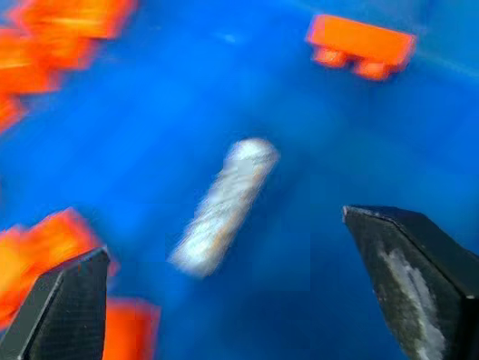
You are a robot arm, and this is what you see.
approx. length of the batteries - 6.9 cm
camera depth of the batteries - 14.8 cm
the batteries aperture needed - 2.0 cm
